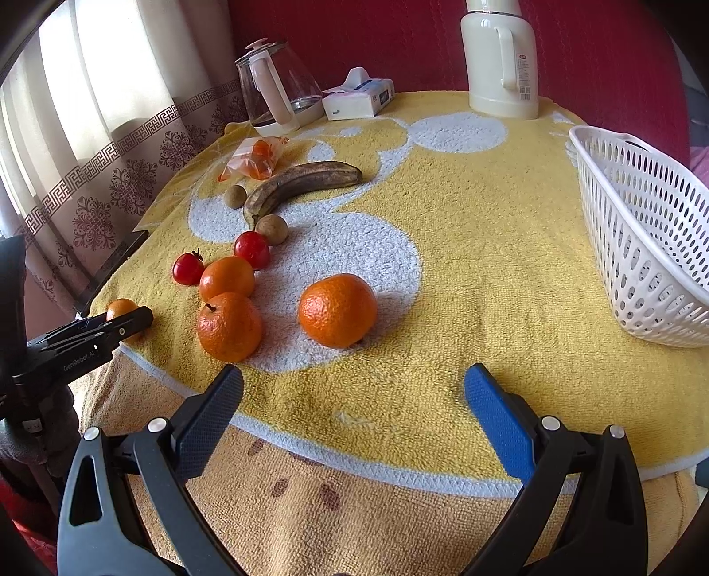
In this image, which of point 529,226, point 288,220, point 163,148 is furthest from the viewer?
point 163,148

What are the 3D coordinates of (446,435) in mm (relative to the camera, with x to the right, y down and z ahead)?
(40, 61, 98)

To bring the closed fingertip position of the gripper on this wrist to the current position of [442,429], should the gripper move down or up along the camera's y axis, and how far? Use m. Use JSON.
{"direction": "down", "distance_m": 0.022}

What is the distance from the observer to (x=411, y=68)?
0.603 meters

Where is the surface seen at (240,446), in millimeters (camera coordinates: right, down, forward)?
(-57, 81, 117)

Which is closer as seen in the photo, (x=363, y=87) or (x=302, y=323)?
(x=302, y=323)

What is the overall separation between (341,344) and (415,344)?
37 millimetres

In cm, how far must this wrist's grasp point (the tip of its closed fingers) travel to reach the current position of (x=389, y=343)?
2.2

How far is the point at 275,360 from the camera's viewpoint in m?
0.143

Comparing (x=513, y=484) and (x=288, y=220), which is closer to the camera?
(x=513, y=484)

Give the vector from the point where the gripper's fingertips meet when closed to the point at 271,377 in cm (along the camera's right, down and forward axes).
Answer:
(-4.4, 1.1, 0.9)

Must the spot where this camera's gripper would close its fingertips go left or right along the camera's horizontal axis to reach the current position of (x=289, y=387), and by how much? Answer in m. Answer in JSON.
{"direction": "left", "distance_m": 0.033}

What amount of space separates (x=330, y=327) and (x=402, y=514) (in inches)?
3.53

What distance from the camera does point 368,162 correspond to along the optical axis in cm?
27.2

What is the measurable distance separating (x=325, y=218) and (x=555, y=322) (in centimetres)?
18.8

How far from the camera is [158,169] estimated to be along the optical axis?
0.604m

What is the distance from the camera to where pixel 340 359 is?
0.447 ft

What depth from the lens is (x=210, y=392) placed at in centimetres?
8.3

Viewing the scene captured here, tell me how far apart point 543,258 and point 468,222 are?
0.061 m

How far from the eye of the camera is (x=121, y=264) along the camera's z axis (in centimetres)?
28.5

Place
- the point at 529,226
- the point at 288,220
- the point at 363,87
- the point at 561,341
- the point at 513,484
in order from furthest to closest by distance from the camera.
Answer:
the point at 363,87 > the point at 288,220 > the point at 529,226 > the point at 561,341 > the point at 513,484

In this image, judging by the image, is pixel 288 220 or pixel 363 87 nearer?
pixel 288 220

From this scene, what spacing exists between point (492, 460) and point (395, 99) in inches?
21.80

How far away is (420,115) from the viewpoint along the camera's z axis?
34.1 cm

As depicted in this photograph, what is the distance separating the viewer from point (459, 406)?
10.5 cm

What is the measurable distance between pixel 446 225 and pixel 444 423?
0.440ft

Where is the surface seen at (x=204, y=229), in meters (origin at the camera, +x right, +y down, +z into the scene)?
(-0.168, -0.070, 0.274)
